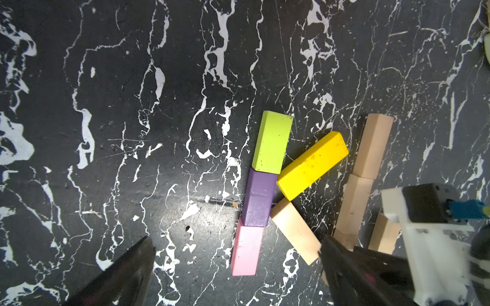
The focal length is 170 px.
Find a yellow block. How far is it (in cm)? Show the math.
Position in the image: (327, 152)
Edge pixels: (281, 190), (343, 139)
Size in the image = sqrt((343 - 281)^2 + (190 - 139)^2) = 80 px
True size ≈ 9.1 cm
Depth = focal length * true size / size in the image = 170 * 9.1 / 80 = 19.3 cm
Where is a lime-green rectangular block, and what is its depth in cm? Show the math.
Position in the image: (276, 123)
Edge pixels: (257, 139), (286, 146)
Size in the image = sqrt((286 - 257)^2 + (146 - 139)^2) = 30 px
True size ≈ 3.2 cm
Depth = focal length * true size / size in the image = 170 * 3.2 / 30 = 18.1 cm
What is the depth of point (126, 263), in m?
0.073
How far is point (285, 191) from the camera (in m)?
0.196
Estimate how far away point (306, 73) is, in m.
0.191
